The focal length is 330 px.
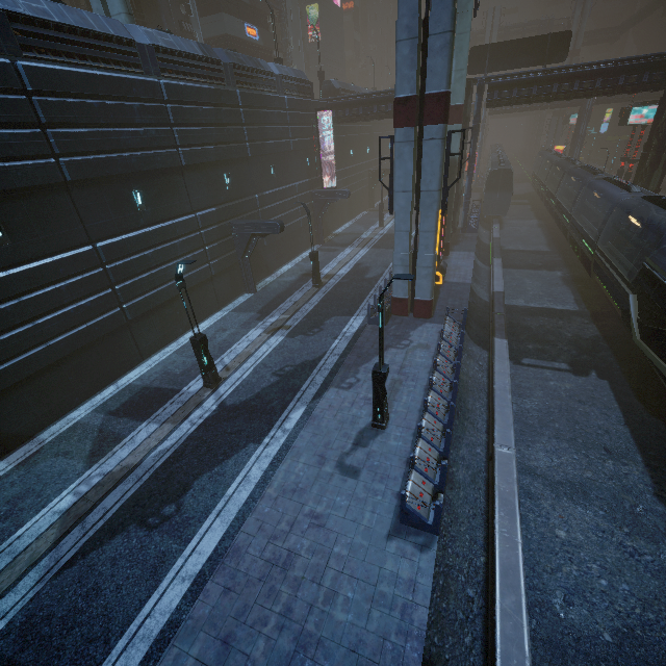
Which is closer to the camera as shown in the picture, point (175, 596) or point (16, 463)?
point (175, 596)

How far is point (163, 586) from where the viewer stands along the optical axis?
26.3 feet

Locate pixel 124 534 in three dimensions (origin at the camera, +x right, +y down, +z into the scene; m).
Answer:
(-5.77, 5.57, 9.21)

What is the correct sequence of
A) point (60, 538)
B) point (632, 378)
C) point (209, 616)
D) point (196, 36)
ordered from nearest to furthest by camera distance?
1. point (209, 616)
2. point (60, 538)
3. point (632, 378)
4. point (196, 36)

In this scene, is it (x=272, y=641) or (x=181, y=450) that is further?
(x=181, y=450)

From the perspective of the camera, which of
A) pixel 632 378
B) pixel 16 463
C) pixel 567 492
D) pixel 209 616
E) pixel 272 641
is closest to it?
pixel 272 641

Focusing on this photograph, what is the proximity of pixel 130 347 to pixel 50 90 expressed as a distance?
33.5 ft

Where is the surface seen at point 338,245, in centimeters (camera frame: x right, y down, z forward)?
(55, -850, 3219)

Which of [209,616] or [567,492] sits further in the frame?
[567,492]

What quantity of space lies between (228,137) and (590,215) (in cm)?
2653

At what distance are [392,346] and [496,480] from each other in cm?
754

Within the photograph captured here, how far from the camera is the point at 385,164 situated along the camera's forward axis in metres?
52.2

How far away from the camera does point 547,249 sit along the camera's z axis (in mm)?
29828

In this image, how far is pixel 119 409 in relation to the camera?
13773 millimetres

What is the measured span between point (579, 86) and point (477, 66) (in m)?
9.70

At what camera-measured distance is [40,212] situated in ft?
39.6

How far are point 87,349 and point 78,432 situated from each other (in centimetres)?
351

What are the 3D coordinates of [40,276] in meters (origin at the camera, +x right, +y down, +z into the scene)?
(-10.68, -2.07, 12.14)

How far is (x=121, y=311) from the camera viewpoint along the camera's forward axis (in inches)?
597

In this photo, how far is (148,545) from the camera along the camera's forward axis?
8891mm

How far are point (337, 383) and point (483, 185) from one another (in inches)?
2174

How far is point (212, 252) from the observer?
65.7 feet

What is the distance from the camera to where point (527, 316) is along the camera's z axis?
65.2 feet
